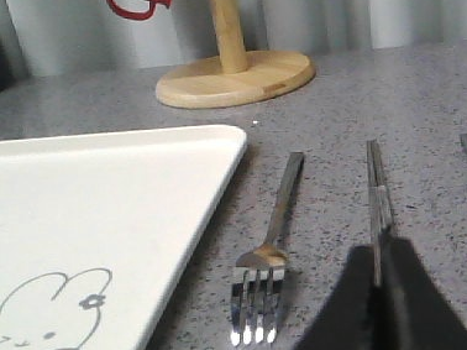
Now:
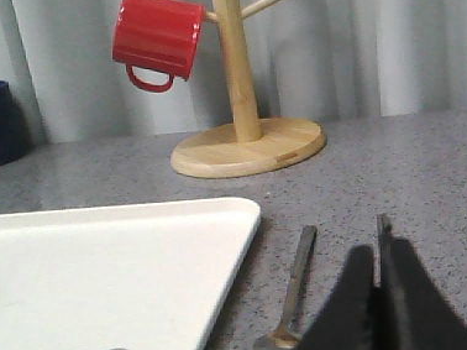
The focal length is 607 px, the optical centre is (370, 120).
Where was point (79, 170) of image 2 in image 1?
[61, 102]
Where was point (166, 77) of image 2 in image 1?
[146, 4]
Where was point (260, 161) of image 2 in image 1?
[246, 91]
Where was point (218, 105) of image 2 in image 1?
[203, 38]
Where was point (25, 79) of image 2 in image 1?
[2, 11]
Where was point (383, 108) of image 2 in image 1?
[374, 40]
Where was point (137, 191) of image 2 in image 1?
[121, 121]
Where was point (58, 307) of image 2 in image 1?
[38, 230]
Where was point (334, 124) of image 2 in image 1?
[323, 56]
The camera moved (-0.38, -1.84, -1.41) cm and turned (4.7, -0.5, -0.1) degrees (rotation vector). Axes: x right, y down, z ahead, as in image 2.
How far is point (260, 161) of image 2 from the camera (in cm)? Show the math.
Match in image 1: (246, 91)
Lens distortion: small
Without the rotation = (246, 91) rotated by (-4.7, 0.5, 0.1) degrees = (252, 141)
Shift in y = 141 − 161 = -20 px
Pixels from centre = 141 − 120 = 21 px
Depth = (focal length × move down − pixels from centre × move ahead) ÷ shift = (607 × (-1.84) − 21 × (-1.41)) ÷ (-20) = (-1116.88 − (-29.61)) ÷ (-20) = -1087.27 ÷ (-20) = 54.4 cm
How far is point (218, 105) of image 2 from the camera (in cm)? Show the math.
Match in image 1: (203, 38)
Lens distortion: small
Without the rotation = (203, 38) rotated by (-4.7, 0.5, 0.1) degrees = (210, 88)
Shift in y = 88 − 105 = -17 px
Pixels from centre = 88 − 120 = -32 px
Depth = (focal length × move down − pixels from centre × move ahead) ÷ shift = (607 × (-1.84) − (-32) × (-1.41)) ÷ (-17) = (-1116.88 − 45.12) ÷ (-17) = -1162 ÷ (-17) = 68.4 cm
